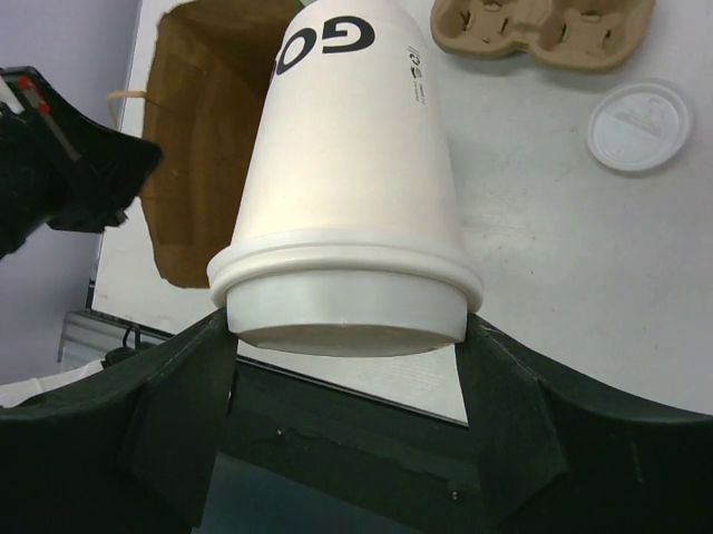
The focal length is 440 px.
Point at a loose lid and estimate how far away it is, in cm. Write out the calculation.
Position in the image: (641, 125)
Edge pixels: (606, 95), (670, 159)
Size in the image = √((670 - 606)² + (159 - 95)²) = 91 px
True size ≈ 9.2 cm
Depth = focal length · true size / size in the image = 440 · 9.2 / 91 = 44.5 cm
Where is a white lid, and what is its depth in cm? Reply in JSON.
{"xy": [347, 316], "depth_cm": 10.3}
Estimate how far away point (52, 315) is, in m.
0.77
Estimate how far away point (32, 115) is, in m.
0.23
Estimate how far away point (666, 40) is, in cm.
44.9
